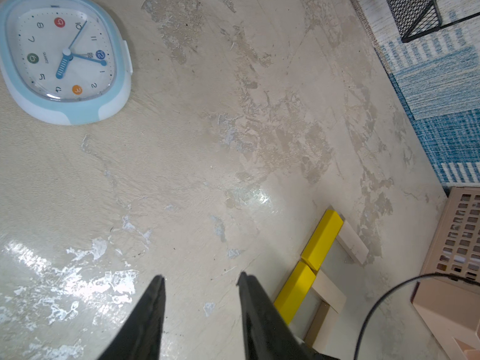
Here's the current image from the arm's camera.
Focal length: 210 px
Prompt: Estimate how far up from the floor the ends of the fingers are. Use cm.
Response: 15.8

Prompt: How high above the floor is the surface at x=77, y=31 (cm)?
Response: 2.9

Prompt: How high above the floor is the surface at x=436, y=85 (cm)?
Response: 4.6

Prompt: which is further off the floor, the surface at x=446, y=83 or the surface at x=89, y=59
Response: surface at x=446, y=83

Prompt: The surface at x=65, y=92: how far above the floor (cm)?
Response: 3.0

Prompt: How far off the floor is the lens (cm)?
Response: 24.5

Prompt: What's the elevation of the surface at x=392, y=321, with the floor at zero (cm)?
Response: 0.0

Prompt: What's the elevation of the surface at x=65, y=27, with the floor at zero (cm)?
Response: 2.9

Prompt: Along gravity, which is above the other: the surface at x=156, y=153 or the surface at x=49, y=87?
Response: surface at x=49, y=87

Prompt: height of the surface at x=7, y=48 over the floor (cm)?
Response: 3.6

